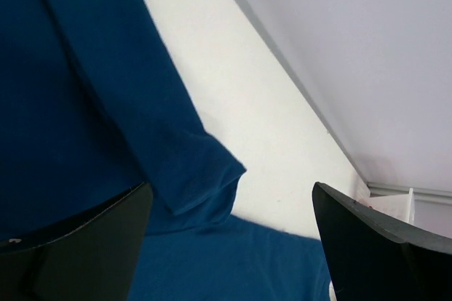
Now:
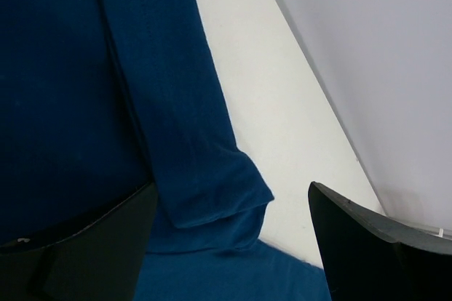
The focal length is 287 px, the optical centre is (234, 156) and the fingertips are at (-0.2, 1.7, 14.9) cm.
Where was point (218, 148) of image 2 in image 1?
[188, 134]
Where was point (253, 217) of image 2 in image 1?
[226, 191]
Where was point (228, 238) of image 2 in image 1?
[202, 215]
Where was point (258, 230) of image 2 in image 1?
[231, 204]
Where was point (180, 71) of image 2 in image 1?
[141, 71]
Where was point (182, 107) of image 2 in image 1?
[148, 103]
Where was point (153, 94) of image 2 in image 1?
[121, 97]
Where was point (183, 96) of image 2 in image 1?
[147, 92]
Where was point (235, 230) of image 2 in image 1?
[209, 206]
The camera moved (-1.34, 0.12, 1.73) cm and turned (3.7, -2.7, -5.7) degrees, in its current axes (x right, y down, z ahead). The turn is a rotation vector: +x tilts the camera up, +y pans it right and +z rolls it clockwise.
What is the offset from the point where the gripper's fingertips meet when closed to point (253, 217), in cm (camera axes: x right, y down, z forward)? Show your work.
Same point in image 1: (226, 191)
Lens distortion: small
Without the rotation = (226, 191) rotated by (-3.7, 2.7, 5.7) degrees = (235, 210)
Parallax in x = 235 - 253 = -18 px
Pixels from centre = 235 - 234 = 1 px
Depth = (focal length * move right - pixels from centre * move ahead) / parallax = (287 * (-1.34) - 1 * 1.73) / (-18) = (-384.58 - 1.73) / (-18) = -386.31 / (-18) = 21.5 cm
Right of the camera = (x - centre x) * depth / focal length = (253 - 234) * 21.5 / 287 = 1.4 cm
Down from the camera = (y - centre y) * depth / focal length = (217 - 156) * 21.5 / 287 = 4.6 cm
Offset = (right, down, depth) - fingertips = (1.4, 4.6, 21.5) - (-0.2, 1.7, 14.9) = (1.6, 2.9, 6.6) cm
Would closing now pinch that exact spot? no
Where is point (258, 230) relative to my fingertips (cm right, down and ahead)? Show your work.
Same point in image 1: (231, 204)
Lens distortion: small
Without the rotation = (231, 204) rotated by (-3.7, 2.7, 5.7) degrees = (239, 223)
Parallax in x = 239 - 258 = -19 px
Pixels from centre = 239 - 234 = 5 px
Depth = (focal length * move right - pixels from centre * move ahead) / parallax = (287 * (-1.34) - 5 * 1.73) / (-19) = (-384.58 - 8.65) / (-19) = -393.23 / (-19) = 20.7 cm
Right of the camera = (x - centre x) * depth / focal length = (258 - 234) * 20.7 / 287 = 1.7 cm
Down from the camera = (y - centre y) * depth / focal length = (230 - 156) * 20.7 / 287 = 5.3 cm
Offset = (right, down, depth) - fingertips = (1.7, 5.3, 20.7) - (-0.2, 1.7, 14.9) = (1.9, 3.6, 5.8) cm
Would closing now pinch that exact spot? no
